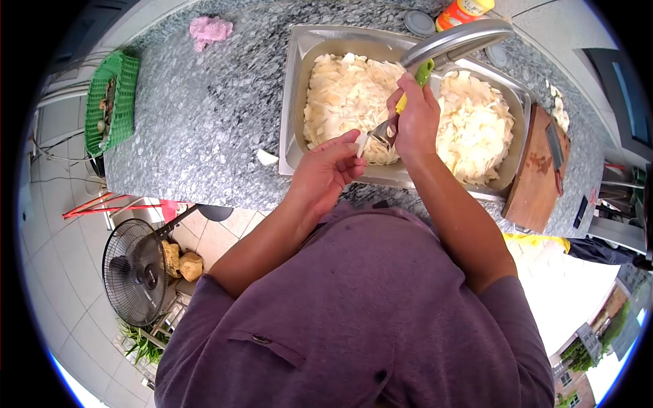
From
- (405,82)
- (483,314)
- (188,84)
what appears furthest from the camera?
(188,84)

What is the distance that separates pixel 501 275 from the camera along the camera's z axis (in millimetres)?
233

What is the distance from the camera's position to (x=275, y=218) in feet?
0.961

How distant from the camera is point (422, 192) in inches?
11.77

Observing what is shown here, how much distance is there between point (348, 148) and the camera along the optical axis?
296 millimetres

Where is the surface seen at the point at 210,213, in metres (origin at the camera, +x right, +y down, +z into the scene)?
(-0.983, 0.007, 1.375)

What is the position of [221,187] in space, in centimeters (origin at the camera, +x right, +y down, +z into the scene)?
(-33.1, -7.1, 51.9)

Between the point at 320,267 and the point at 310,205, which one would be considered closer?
the point at 320,267

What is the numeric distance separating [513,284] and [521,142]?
1.829 feet

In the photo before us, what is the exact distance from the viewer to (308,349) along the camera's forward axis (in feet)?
0.494

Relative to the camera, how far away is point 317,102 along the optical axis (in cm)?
53.7

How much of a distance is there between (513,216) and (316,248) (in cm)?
62.7

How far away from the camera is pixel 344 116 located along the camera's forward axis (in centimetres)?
51.1

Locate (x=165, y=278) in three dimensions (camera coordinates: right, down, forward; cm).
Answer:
(-83.0, 31.5, 70.2)

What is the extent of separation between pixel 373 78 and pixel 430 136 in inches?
14.77

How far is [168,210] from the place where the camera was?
1252 mm

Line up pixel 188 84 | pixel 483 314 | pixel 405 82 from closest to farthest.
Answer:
pixel 483 314 → pixel 405 82 → pixel 188 84

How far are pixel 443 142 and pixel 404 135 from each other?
0.304 meters

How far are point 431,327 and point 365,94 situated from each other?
1.801 feet

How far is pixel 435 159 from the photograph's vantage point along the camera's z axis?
272 millimetres

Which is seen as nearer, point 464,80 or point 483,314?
point 483,314

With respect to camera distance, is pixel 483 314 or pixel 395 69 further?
pixel 395 69

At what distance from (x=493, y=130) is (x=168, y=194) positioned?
1.058 metres
